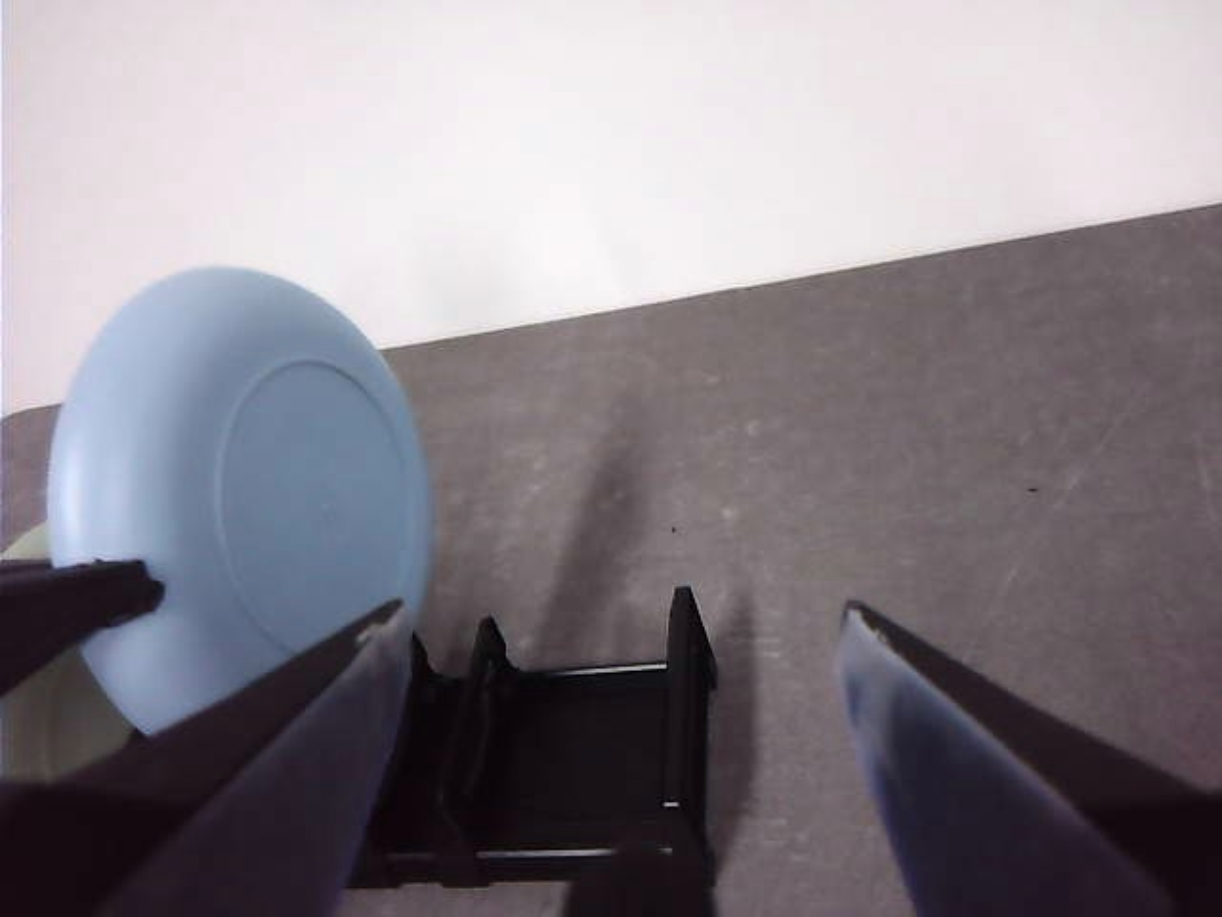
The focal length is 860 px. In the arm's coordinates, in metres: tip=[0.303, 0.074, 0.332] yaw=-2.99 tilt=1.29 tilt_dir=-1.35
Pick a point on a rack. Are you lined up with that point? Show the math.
Rack: pixel (573, 734)
Spot straight below the gripper: below the image
Error right in the image ~ -0.094 m
Error up in the image ~ 0.197 m
Image right, in the arm's axes = (cos(yaw), sin(yaw)) = (cos(-2.99), sin(-2.99)) = (-0.989, -0.151)
Image up, in the arm's axes = (-sin(yaw), cos(yaw)) = (0.151, -0.989)
Move = error right * image right + error up * image up = -0.094 * (-0.989, -0.151) + 0.197 * (0.151, -0.989) = (0.123, -0.181) m
New position = tip + move = (0.303, 0.074) + (0.123, -0.181) = (0.426, -0.107) m
Distance to move = sqrt(0.123**2 + (-0.181)**2) = 0.219 m
Lined up (within 0.02 m)? 0.219 >= 0.02, so no
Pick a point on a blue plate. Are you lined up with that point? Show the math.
Blue plate: pixel (241, 480)
Spot straight below the gripper: below the image
Error right in the image ~ -0.148 m
Error up in the image ~ 0.141 m
Image right, in the arm's axes = (cos(yaw), sin(yaw)) = (cos(-2.99), sin(-2.99)) = (-0.989, -0.151)
Image up, in the arm's axes = (-sin(yaw), cos(yaw)) = (0.151, -0.989)
Move = error right * image right + error up * image up = -0.148 * (-0.989, -0.151) + 0.141 * (0.151, -0.989) = (0.168, -0.117) m
New position = tip + move = (0.303, 0.074) + (0.168, -0.117) = (0.471, -0.043) m
Distance to move = sqrt(0.168**2 + (-0.117)**2) = 0.205 m
Lined up (within 0.02 m)? 0.205 >= 0.02, so no
